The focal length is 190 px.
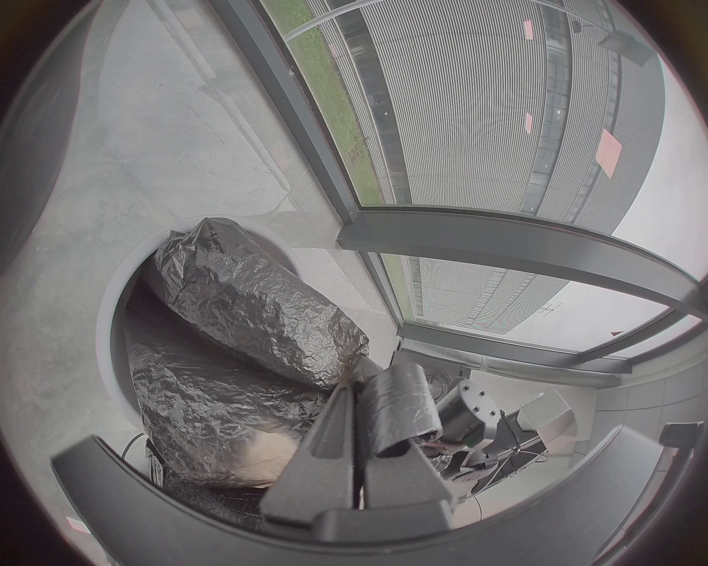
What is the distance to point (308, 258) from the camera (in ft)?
1.895

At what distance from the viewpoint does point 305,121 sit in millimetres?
386

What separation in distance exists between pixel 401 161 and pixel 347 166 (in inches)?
6.98

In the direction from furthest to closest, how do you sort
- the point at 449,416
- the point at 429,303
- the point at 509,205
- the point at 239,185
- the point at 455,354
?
1. the point at 455,354
2. the point at 429,303
3. the point at 509,205
4. the point at 239,185
5. the point at 449,416

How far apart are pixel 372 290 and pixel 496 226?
734 mm

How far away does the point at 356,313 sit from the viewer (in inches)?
37.60

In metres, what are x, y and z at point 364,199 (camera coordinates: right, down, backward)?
(0.039, -0.315, -0.673)

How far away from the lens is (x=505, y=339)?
1368mm

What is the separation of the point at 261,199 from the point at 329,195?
0.851ft

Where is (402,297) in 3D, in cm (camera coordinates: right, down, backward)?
(35.3, 9.6, -136.6)

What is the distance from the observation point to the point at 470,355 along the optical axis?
1.740m

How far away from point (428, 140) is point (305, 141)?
32.2 cm

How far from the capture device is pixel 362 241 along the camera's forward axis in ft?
2.108

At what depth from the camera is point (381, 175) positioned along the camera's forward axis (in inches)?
21.72

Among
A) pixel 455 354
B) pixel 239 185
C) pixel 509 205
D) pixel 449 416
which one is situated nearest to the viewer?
pixel 449 416

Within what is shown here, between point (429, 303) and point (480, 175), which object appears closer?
point (480, 175)

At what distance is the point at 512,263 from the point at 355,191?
55.8cm

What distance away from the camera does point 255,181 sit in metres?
0.367

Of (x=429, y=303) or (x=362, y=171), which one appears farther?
(x=429, y=303)

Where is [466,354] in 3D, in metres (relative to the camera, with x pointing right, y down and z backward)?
(1.179, 0.733, -1.754)

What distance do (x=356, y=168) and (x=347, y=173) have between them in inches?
1.41

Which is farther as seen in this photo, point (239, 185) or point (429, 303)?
point (429, 303)

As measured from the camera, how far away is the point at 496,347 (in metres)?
1.398
